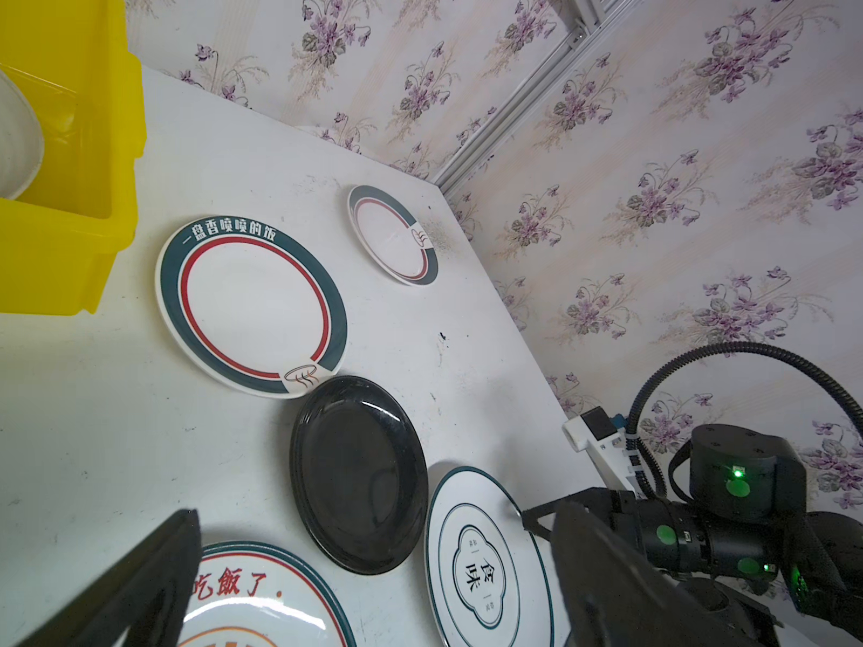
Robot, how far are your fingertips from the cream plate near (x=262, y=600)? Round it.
19 centimetres in a straight line.
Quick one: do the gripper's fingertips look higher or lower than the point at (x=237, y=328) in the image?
In the image, the gripper's fingertips appear lower than the point at (x=237, y=328).
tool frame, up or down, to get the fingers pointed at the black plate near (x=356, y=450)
Shift down.
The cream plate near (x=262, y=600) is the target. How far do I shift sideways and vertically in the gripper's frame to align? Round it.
Shift 7 centimetres to the left and 16 centimetres down.
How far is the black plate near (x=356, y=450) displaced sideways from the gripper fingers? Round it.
It's 2 centimetres to the left.
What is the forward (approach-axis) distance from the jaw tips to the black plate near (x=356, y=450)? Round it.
Still 18 centimetres.
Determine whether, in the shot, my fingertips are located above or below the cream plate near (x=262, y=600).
The fingertips appear above the cream plate near (x=262, y=600) in the shot.
